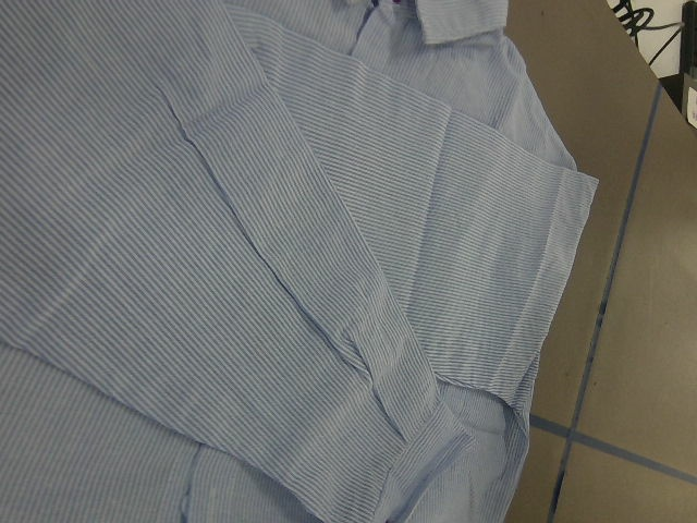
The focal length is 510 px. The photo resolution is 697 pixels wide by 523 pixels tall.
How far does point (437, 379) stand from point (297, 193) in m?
0.177

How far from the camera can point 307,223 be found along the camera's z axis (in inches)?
11.69

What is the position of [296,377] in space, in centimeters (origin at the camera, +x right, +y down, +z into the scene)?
(-3.1, 6.6, 29.7)

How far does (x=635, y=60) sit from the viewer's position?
1.758 feet

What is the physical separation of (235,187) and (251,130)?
0.106 feet

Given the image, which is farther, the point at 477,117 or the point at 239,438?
the point at 477,117

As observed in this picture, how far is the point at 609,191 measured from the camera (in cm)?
51.4

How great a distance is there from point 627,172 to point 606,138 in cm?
5.7

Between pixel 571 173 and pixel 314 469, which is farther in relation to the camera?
pixel 571 173

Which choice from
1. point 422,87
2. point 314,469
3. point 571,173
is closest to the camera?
point 314,469

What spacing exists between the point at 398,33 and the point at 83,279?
0.798ft

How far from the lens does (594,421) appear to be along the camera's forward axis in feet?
1.694

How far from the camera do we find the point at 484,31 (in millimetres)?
363

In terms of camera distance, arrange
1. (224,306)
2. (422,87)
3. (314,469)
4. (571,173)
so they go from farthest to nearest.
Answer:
(571,173)
(422,87)
(314,469)
(224,306)

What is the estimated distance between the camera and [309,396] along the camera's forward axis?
0.302m

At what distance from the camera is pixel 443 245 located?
14.39 inches

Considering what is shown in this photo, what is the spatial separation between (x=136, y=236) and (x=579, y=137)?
0.410 metres

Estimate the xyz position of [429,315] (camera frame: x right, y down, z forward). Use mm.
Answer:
(57, 36, 361)

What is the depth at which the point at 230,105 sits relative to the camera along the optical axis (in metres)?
0.266

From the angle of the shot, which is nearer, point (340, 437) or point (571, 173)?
point (340, 437)

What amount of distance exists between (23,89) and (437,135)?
0.247 metres

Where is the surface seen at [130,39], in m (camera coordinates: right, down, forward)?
(-0.102, -0.105, 0.235)

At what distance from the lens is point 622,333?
0.543 metres
